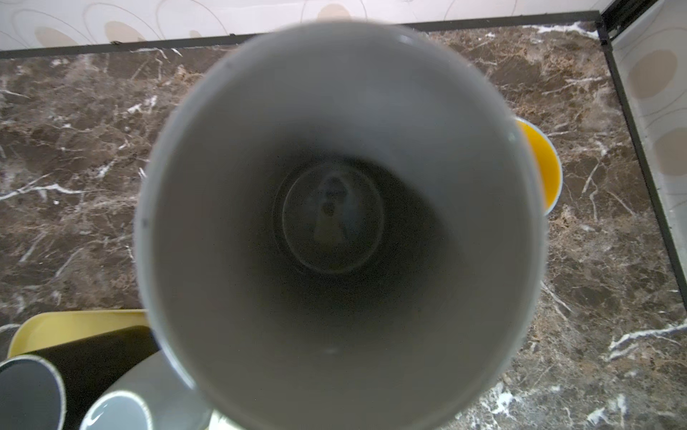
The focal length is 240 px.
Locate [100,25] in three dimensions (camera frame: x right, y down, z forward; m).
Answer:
(-0.375, -0.269, 0.370)

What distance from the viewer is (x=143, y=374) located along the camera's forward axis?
0.179m

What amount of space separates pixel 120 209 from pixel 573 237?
556mm

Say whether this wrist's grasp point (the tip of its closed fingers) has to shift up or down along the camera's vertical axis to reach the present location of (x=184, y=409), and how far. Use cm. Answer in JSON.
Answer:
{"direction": "down", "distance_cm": 8.8}

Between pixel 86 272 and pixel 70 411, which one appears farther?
pixel 86 272

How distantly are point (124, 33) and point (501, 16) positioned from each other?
1.940 feet

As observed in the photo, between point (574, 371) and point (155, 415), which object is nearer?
point (155, 415)

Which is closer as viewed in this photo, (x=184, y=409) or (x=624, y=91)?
(x=184, y=409)

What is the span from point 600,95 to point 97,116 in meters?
0.688

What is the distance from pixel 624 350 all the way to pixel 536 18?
42.5cm

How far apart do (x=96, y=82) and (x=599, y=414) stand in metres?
0.731

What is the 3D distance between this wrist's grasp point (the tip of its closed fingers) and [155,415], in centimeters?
16.5

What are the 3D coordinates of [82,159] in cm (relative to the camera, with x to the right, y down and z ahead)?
(-35.5, -6.8, 32.7)

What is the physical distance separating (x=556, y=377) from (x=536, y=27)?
42.2 cm

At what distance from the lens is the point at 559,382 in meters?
0.248

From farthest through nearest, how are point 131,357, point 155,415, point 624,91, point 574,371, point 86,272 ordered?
point 624,91, point 86,272, point 574,371, point 131,357, point 155,415

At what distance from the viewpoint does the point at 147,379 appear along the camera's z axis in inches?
6.88

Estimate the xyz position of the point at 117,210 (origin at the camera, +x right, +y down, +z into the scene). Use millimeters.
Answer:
(-291, -3, 309)

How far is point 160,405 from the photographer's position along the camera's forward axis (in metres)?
0.168

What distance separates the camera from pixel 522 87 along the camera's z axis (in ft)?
1.058

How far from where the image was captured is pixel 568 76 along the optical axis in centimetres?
32.3

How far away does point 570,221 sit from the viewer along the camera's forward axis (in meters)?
0.282

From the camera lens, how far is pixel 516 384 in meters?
0.249

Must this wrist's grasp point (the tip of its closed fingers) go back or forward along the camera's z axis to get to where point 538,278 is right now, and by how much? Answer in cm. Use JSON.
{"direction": "back", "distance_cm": 4.5}

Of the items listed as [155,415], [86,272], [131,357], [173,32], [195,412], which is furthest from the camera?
[173,32]

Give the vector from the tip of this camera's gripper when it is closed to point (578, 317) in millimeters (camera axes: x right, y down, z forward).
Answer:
(256, 56, 166)

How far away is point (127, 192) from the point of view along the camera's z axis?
0.313m
